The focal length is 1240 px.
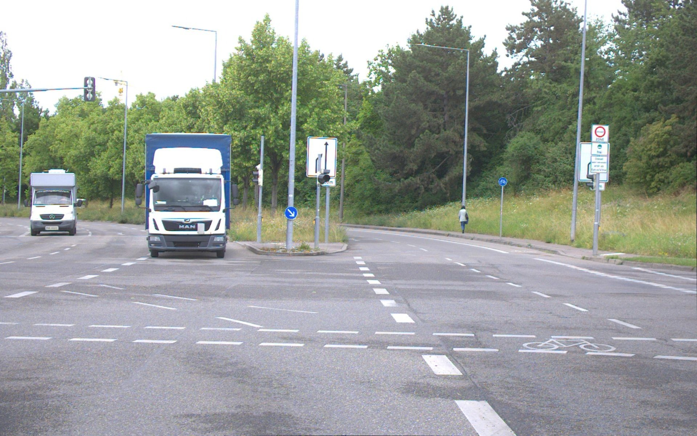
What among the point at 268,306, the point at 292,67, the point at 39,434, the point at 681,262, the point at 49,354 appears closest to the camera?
the point at 39,434

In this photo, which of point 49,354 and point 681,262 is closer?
point 49,354

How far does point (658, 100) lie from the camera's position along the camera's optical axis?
72.8 meters

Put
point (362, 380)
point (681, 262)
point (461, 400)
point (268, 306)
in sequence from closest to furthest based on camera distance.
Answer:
point (461, 400) → point (362, 380) → point (268, 306) → point (681, 262)

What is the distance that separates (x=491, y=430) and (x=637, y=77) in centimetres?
7437

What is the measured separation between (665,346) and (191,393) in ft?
20.9

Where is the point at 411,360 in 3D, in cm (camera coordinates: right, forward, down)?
(64, 1230, 145)

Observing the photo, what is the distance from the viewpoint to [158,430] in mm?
8329

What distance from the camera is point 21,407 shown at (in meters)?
9.11

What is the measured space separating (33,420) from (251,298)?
1218 cm

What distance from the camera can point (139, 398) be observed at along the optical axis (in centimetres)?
949

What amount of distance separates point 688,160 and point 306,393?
6139 centimetres

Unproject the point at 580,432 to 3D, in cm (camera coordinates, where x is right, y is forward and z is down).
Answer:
(157, 837, 146)

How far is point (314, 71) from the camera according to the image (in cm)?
6004

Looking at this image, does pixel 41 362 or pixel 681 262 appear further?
pixel 681 262

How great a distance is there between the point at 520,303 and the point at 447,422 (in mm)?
12392

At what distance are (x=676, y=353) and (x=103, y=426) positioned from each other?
7.17 metres

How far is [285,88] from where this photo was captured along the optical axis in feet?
197

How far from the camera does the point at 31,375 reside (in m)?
10.6

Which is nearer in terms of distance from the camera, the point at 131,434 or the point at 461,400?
the point at 131,434

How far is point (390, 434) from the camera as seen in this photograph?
8305 millimetres

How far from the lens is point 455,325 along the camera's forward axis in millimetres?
16391

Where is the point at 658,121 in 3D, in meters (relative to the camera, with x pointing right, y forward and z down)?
(18.23, 72.53, -5.33)
